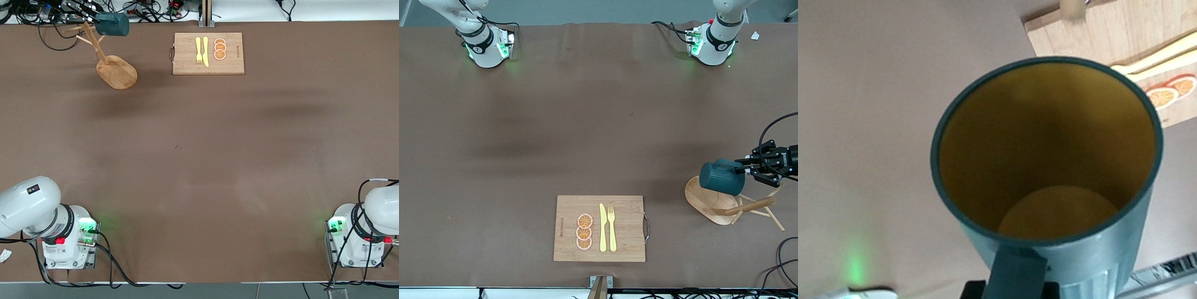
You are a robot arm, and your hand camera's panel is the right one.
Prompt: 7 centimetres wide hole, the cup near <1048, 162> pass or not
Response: no

